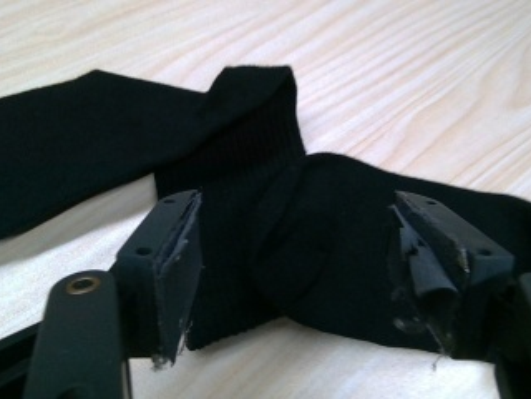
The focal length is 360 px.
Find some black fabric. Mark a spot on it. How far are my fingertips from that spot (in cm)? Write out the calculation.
Where the fingertips would meet: pixel (298, 220), depth ≈ 11.2 cm
Black fabric: pixel (24, 153), depth ≈ 16.1 cm
Ahead = object depth - fingertip depth = 16.1 - 11.2 = 4.9 cm
Right of the fingertips ≈ -11.9 cm
Down from the fingertips ≈ -2.7 cm
Distance = √(ahead² + right² + down²) = √(4.9² + (-11.9)² + (-2.7)²) = 13.1 cm
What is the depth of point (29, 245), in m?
0.15
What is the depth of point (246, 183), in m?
0.17
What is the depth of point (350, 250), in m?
0.15
